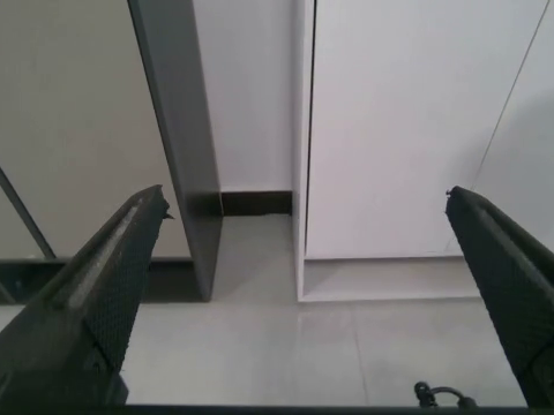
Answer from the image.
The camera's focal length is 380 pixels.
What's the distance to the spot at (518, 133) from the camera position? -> Roughly 0.416 metres.
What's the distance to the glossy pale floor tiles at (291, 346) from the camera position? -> Roughly 0.574 metres.
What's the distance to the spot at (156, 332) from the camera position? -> Roughly 0.590 metres.
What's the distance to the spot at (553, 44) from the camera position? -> Roughly 0.358 metres.
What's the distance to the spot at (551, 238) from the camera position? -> Roughly 0.532 metres.
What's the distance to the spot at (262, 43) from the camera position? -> Roughly 0.574 metres.
